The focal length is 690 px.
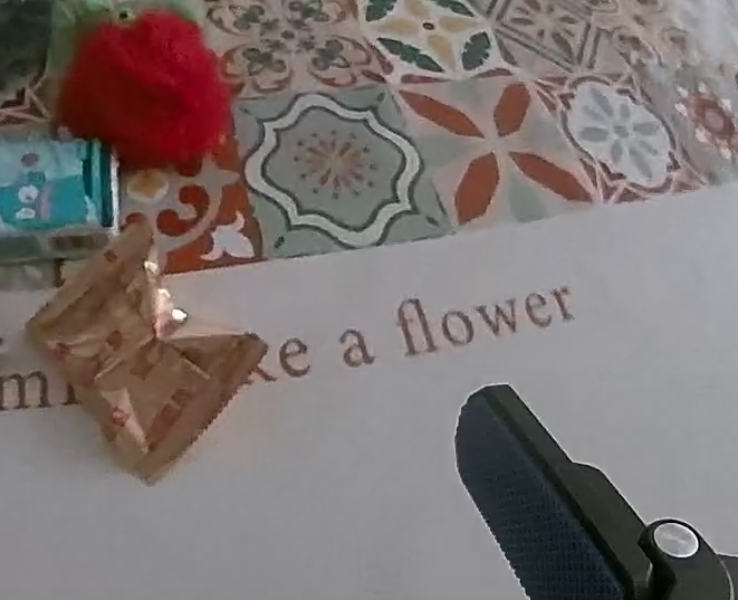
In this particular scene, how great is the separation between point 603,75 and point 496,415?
0.376 m

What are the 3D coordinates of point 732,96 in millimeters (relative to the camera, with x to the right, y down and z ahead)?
(279, -131, 445)

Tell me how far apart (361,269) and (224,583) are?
14.7 centimetres

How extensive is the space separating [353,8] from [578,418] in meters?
0.278

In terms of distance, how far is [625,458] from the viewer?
0.290 meters

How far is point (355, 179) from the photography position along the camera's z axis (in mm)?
336

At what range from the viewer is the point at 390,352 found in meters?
0.293

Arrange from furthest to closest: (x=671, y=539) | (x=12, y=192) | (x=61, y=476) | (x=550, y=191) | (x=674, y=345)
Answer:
(x=550, y=191)
(x=674, y=345)
(x=12, y=192)
(x=61, y=476)
(x=671, y=539)

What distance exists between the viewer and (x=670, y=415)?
305 millimetres

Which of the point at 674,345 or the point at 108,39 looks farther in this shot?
the point at 674,345

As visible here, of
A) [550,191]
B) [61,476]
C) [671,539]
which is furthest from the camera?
[550,191]

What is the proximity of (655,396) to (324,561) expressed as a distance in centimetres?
17.1

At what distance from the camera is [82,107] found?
28.1 centimetres

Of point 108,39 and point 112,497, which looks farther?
point 108,39

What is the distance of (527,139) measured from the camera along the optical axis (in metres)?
0.374

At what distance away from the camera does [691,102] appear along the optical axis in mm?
428

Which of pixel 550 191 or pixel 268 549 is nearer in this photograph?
pixel 268 549

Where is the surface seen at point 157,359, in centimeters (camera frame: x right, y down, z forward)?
(-7.4, 2.2, 23.8)

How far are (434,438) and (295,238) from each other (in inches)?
4.33

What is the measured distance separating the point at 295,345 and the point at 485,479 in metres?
0.182

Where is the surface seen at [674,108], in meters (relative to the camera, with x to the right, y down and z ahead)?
(0.212, -0.115, 0.419)

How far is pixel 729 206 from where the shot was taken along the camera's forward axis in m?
0.384

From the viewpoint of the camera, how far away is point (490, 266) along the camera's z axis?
1.067ft
